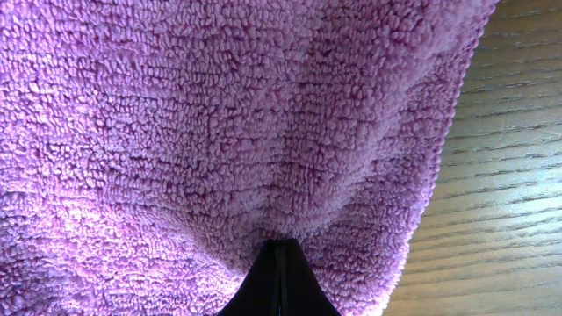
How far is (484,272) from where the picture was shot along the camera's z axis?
10.8cm

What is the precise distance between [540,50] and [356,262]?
80 mm

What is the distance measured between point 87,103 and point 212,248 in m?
0.05

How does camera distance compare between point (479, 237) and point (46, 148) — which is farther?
point (479, 237)

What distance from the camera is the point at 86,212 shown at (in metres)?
0.08

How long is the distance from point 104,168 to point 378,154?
3.00 inches

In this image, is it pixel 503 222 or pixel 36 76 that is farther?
pixel 503 222

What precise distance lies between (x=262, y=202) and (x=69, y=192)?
53 millimetres

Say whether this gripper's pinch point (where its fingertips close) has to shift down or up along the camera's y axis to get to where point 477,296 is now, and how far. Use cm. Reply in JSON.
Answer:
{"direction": "down", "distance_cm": 2.1}

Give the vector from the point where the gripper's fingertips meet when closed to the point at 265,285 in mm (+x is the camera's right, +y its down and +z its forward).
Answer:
(-3, -6, -32)

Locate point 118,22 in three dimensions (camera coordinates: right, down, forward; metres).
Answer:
(-0.036, -0.031, 0.064)

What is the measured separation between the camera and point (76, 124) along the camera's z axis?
0.234 ft

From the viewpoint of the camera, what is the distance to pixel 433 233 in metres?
0.10

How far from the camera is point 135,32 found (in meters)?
0.07

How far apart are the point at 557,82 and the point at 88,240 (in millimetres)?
145

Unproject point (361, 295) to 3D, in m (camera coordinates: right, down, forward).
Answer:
(0.028, 0.047, 0.097)

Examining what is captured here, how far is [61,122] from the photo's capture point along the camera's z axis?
0.07 metres

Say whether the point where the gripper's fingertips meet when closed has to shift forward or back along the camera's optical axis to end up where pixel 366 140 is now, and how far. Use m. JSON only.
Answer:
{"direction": "back", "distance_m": 0.019}

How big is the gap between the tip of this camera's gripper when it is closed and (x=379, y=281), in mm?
35

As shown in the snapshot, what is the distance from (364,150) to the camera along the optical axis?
77mm

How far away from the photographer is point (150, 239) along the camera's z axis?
8.7 cm

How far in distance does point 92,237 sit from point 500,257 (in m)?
0.14

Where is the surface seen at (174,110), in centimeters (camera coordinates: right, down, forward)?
(-2.7, -1.2, 7.3)

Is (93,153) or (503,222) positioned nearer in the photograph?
(93,153)

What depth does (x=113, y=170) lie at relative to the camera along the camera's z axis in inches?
3.04
